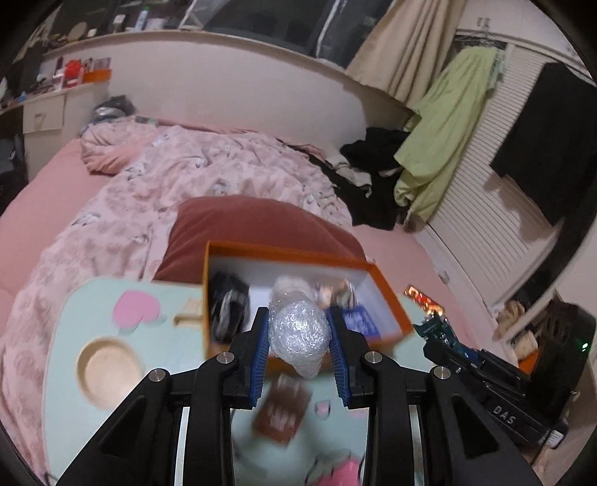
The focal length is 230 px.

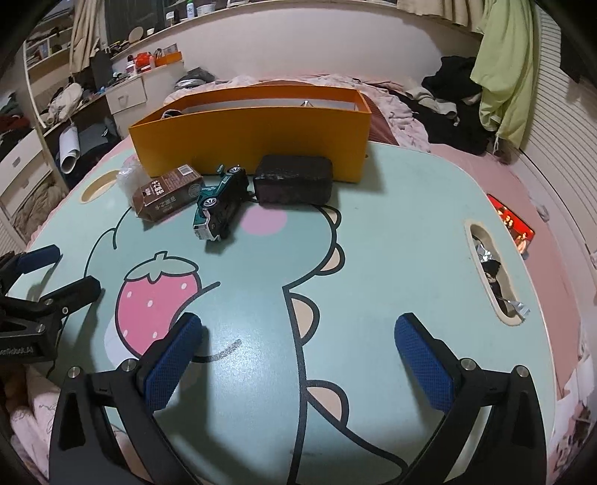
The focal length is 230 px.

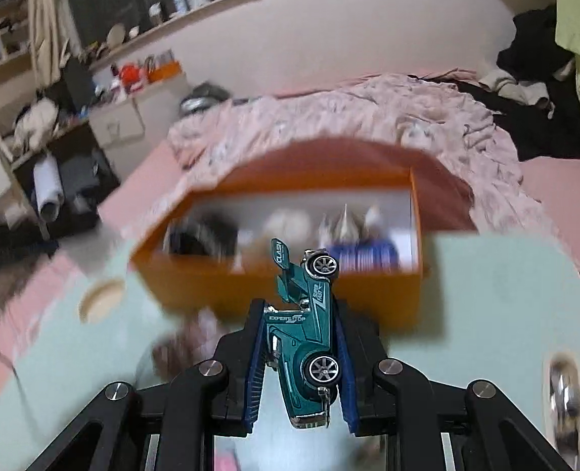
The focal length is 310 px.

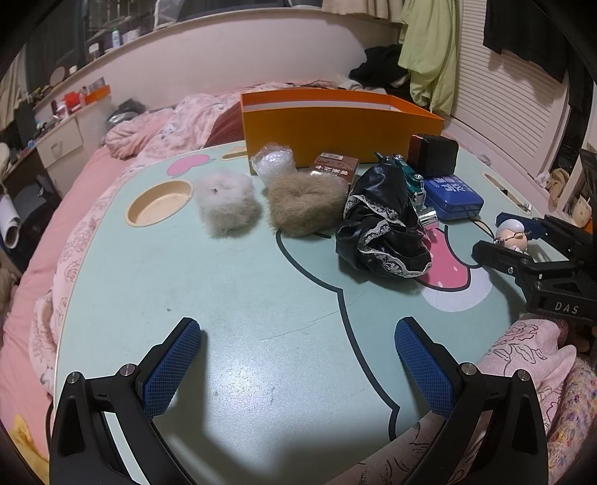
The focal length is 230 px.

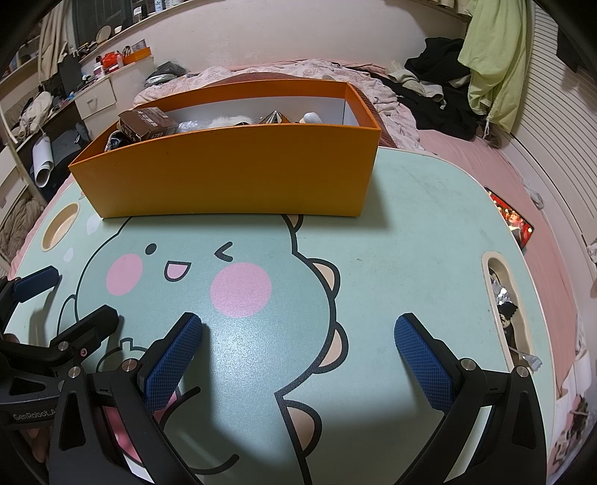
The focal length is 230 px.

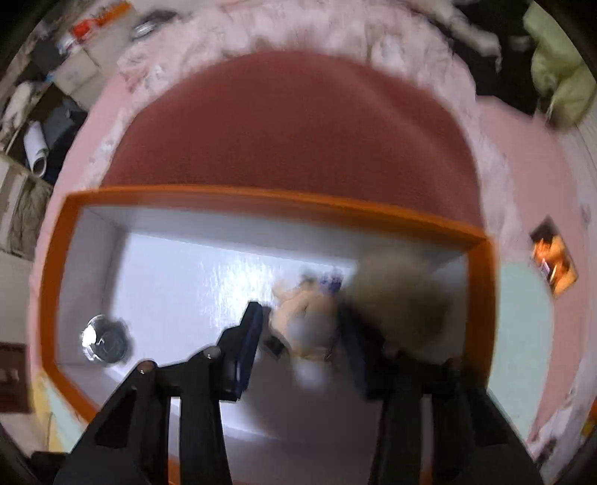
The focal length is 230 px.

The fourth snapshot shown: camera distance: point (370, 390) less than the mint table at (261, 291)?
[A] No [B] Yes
[B] Yes
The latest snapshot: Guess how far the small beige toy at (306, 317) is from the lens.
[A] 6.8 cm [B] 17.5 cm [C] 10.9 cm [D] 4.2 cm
[C] 10.9 cm
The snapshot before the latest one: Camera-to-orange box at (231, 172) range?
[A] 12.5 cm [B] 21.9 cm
[A] 12.5 cm
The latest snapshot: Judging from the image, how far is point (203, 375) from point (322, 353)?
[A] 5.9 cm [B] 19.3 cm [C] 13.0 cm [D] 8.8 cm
[A] 5.9 cm
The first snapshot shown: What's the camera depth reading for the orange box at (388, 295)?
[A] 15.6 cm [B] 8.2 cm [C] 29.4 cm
[C] 29.4 cm
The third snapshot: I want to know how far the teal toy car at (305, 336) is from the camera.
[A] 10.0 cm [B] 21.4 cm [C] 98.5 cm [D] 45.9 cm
[A] 10.0 cm
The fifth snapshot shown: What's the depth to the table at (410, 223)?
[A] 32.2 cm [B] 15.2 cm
[B] 15.2 cm
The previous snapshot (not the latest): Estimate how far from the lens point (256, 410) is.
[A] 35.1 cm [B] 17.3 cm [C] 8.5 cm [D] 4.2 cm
[C] 8.5 cm
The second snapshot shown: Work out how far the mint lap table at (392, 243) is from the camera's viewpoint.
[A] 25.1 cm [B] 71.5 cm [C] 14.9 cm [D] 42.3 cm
[C] 14.9 cm
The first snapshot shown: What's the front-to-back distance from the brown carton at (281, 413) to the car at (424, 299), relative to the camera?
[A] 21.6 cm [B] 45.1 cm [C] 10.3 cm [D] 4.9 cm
[B] 45.1 cm
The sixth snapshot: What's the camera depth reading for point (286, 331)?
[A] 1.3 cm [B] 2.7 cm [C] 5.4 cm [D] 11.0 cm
[D] 11.0 cm
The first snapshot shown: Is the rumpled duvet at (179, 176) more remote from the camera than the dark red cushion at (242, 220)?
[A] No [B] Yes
[B] Yes
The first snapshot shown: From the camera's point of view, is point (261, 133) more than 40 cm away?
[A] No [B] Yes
[B] Yes
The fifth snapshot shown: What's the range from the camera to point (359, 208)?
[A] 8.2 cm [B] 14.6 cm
[B] 14.6 cm
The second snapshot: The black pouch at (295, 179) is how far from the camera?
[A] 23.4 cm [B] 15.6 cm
[B] 15.6 cm
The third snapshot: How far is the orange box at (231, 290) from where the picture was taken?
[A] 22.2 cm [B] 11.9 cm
[A] 22.2 cm
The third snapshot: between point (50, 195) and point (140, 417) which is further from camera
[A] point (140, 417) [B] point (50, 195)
[B] point (50, 195)
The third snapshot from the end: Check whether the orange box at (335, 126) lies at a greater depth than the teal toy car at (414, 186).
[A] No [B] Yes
[B] Yes
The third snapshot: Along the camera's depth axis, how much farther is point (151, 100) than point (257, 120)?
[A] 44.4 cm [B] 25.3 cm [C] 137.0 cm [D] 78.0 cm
[A] 44.4 cm
